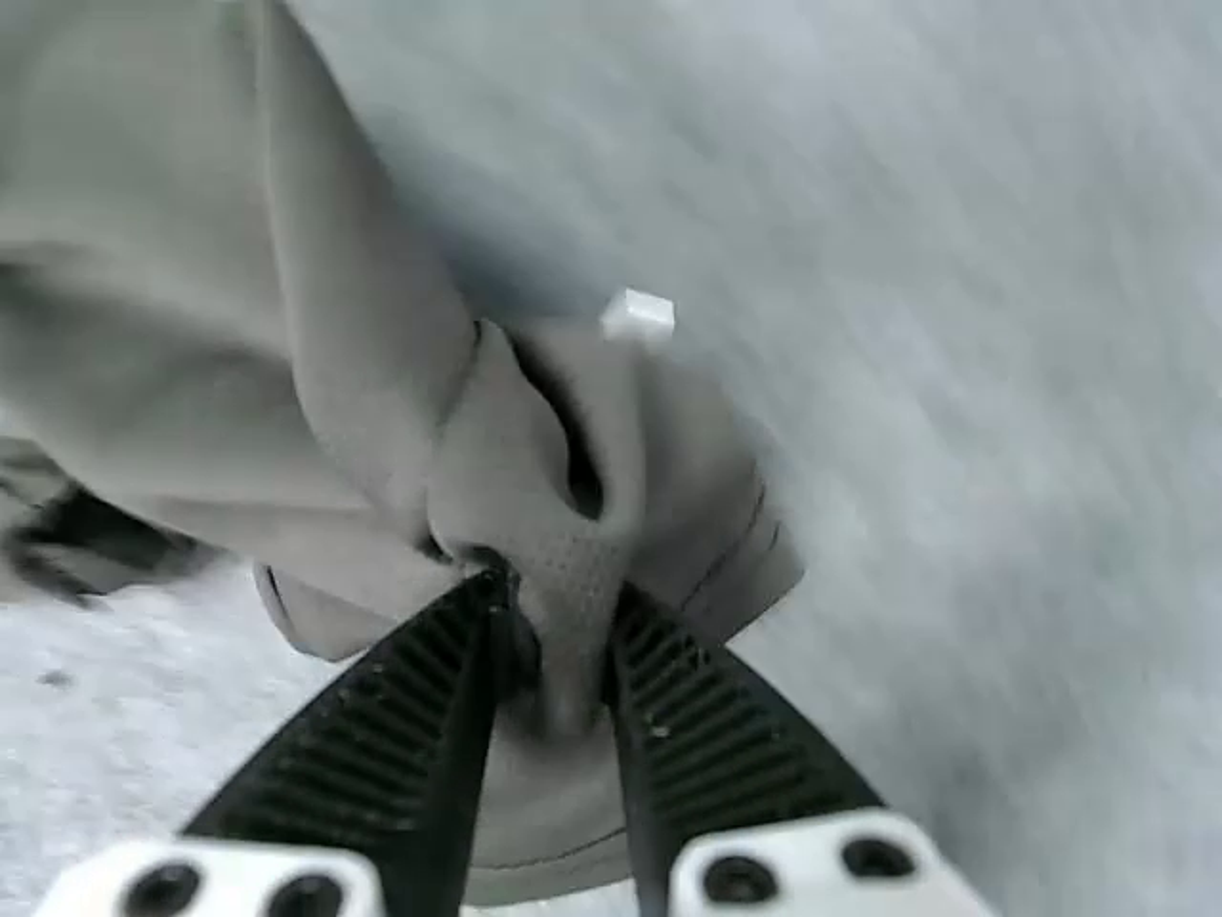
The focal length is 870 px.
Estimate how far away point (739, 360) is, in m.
0.24
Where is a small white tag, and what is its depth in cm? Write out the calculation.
Location: (638, 316)
Opposite edges: (605, 310), (674, 328)
Size in pixels = sqrt((674 - 605)**2 + (328 - 310)**2) = 71 px
Actual size ~ 1.9 cm
Distance = focal length * actual size / size in pixels = 870 * 1.9 / 71 = 23.3 cm
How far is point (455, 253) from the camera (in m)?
0.23
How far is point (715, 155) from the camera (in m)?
0.23
